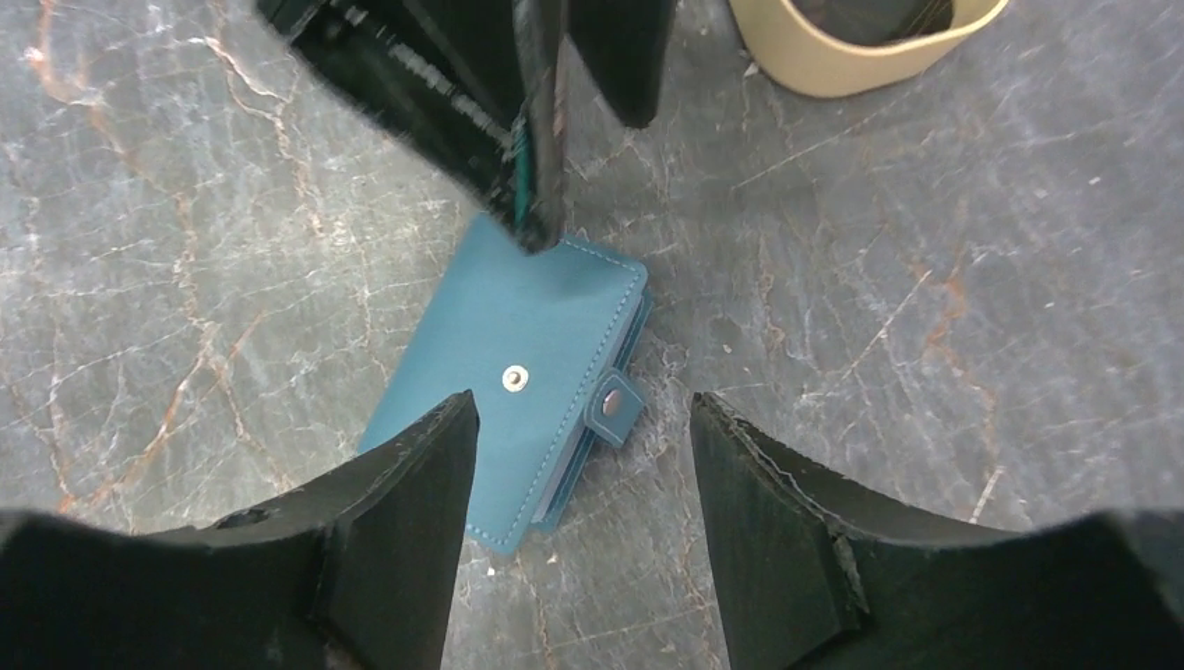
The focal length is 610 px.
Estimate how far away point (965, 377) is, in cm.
25.7
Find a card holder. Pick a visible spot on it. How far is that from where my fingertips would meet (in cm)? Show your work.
Where the fingertips would meet: at (582, 405), depth ≈ 15.0 cm
Card holder: at (528, 331), depth ≈ 20.7 cm
Forward = object depth − fingertip depth = 20.7 − 15.0 = 5.7 cm
Right of the fingertips ≈ -1.9 cm
Down from the fingertips ≈ -1.9 cm
Straight-line distance = √(forward² + right² + down²) = √(5.7² + (-1.9)² + (-1.9)²) = 6.3 cm
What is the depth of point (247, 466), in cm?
22.8
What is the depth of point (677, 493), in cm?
24.2
